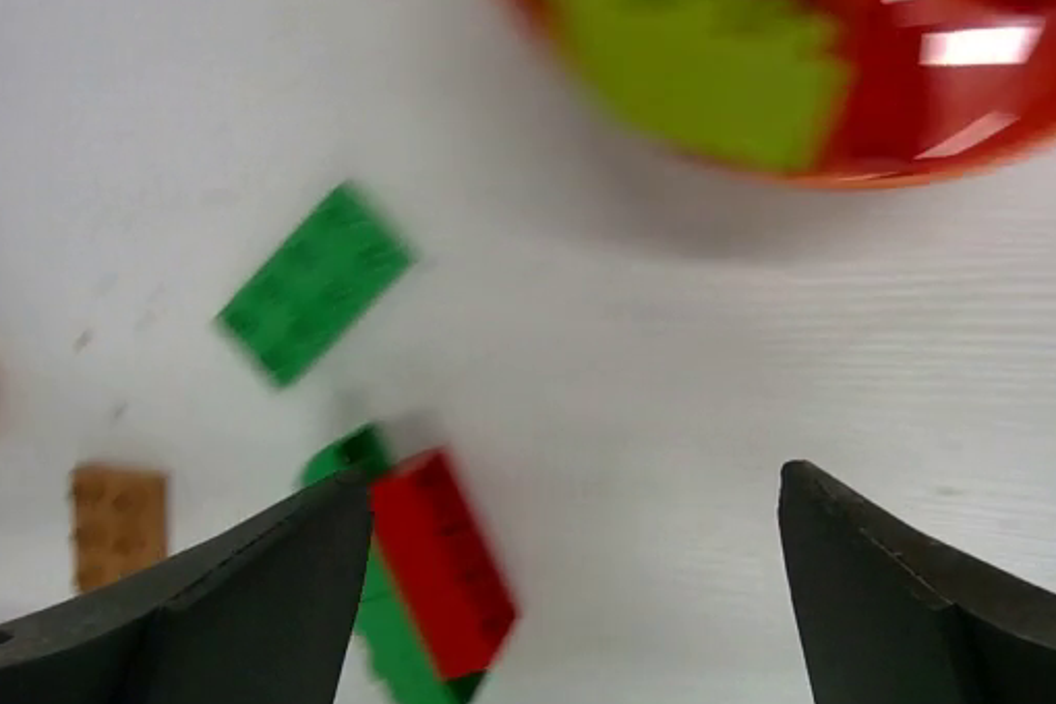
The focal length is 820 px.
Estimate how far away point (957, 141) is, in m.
0.20
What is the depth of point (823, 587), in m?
0.12
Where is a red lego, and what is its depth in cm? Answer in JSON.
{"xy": [429, 541], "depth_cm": 23.9}
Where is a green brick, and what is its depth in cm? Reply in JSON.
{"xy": [342, 257], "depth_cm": 24.9}
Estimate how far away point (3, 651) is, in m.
0.07
